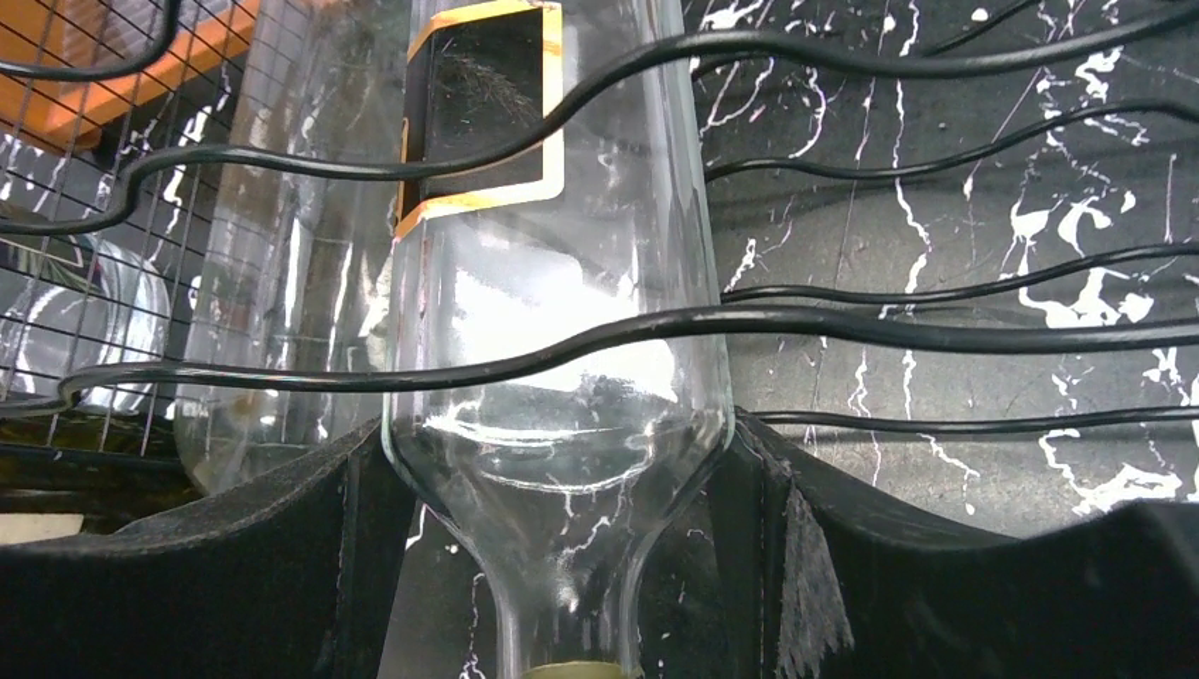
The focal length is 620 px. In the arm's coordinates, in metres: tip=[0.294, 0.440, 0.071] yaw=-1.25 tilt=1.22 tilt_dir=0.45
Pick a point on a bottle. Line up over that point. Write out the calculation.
Bottle: at (289, 300)
Where the gripper would land: (568, 418)
Gap right in the image ≈ -0.092 m
Gap up in the image ≈ 0.044 m
Image right, in the arm's axes = (cos(yaw), sin(yaw)) = (cos(-1.25), sin(-1.25)) = (0.315, -0.949)
Image up, in the arm's axes = (-sin(yaw), cos(yaw)) = (0.949, 0.315)
Move = gap right × image right + gap up × image up = -0.092 × (0.315, -0.949) + 0.044 × (0.949, 0.315) = (0.013, 0.101) m
Goal = tip + move = (0.294, 0.440) + (0.013, 0.101) = (0.307, 0.541) m
Length of the move = √(0.013² + 0.101²) = 0.102 m
Already lined up (within 0.02 m)? 0.102 ≥ 0.02, so no
